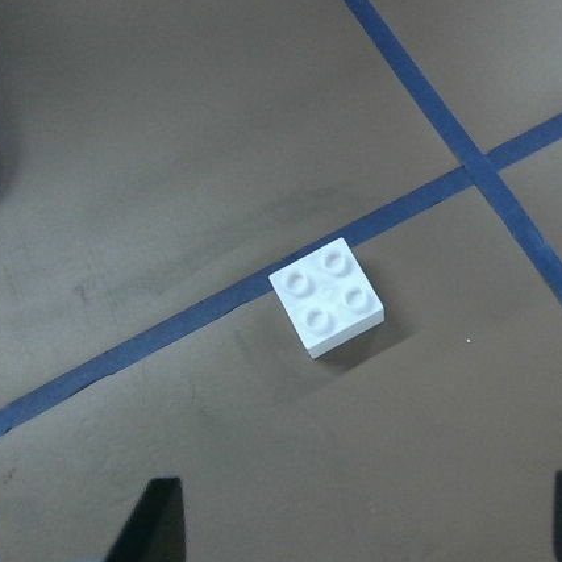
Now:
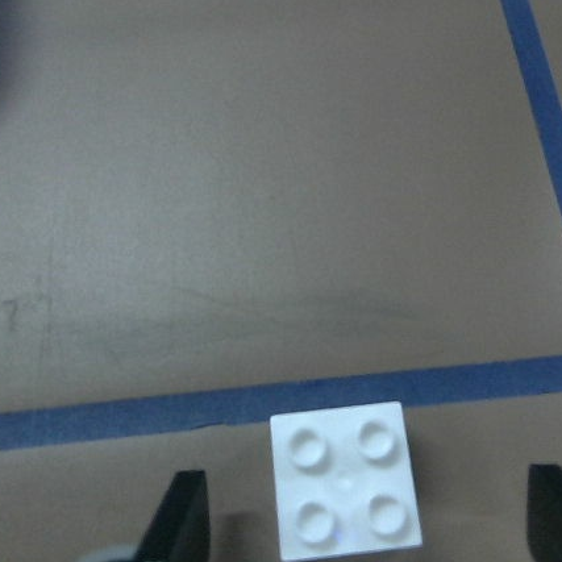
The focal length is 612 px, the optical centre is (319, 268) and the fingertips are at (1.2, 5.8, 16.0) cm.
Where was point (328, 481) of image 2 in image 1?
[316, 296]
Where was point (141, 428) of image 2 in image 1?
[194, 325]
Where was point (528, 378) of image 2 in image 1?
[422, 199]
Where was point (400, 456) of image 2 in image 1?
[353, 265]
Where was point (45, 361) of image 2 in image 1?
[116, 312]
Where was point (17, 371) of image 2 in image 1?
[101, 326]
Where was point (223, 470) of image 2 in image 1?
[254, 329]
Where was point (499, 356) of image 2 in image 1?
[399, 194]
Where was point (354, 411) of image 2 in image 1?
[317, 252]
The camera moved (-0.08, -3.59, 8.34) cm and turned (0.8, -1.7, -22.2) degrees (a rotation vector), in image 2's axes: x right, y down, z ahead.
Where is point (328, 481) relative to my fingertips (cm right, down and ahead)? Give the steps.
In image 1: (316, 296)
Lens distortion: small
Without the rotation = (316, 296) rotated by (-0.8, 1.7, 22.2) degrees = (322, 305)
Shift in y = 305 - 481 = -176 px
Pixels from centre = 305 - 268 = 37 px
Depth = (focal length · move down - pixels from centre · move ahead) / shift = (612 · (-3.59) - 37 · 8.34) / (-176) = (-2197.08 - 308.58) / (-176) = -2505.66 / (-176) = 14.2 cm
Right of the camera = (x - centre x) · depth / focal length = (328 - 319) · 14.2 / 612 = 0.2 cm
Down from the camera = (y - centre y) · depth / focal length = (481 - 268) · 14.2 / 612 = 4.9 cm
From the fingertips = (right, down, depth) - fingertips = (0.2, 4.9, 14.2) - (1.2, 5.8, 16.0) = (-1.0, -0.9, -1.8) cm
If I closed now, would that point be between the fingertips? maybe
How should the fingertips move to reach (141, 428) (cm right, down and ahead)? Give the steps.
In image 1: (194, 325)
Lens distortion: small
Without the rotation = (194, 325) rotated by (-0.8, 1.7, 22.2) degrees = (198, 285)
Shift in y = 285 - 428 = -143 px
Pixels from centre = 285 - 268 = 17 px
Depth = (focal length · move down - pixels from centre · move ahead) / shift = (612 · (-3.59) - 17 · 8.34) / (-143) = (-2197.08 - 141.78) / (-143) = -2338.86 / (-143) = 16.4 cm
Right of the camera = (x - centre x) · depth / focal length = (141 - 319) · 16.4 / 612 = -4.8 cm
Down from the camera = (y - centre y) · depth / focal length = (428 - 268) · 16.4 / 612 = 4.3 cm
From the fingertips = (right, down, depth) - fingertips = (-4.8, 4.3, 16.4) - (1.2, 5.8, 16.0) = (-6.0, -1.5, 0.4) cm
If I closed now, would that point be between the fingertips? no
